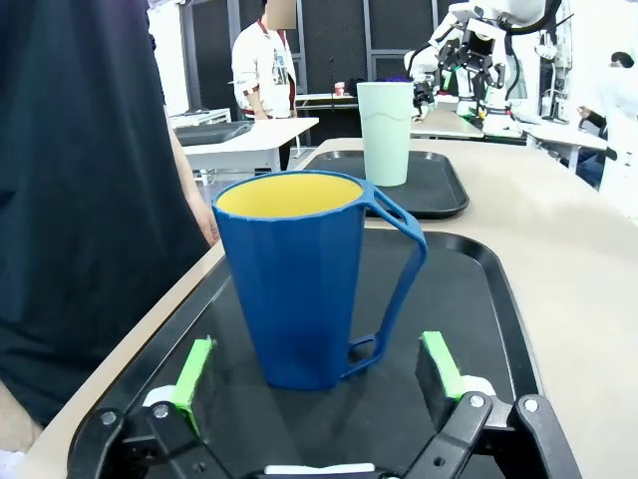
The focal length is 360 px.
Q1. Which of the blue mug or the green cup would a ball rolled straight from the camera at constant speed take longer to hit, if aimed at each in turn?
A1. the green cup

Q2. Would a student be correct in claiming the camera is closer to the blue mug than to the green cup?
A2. yes

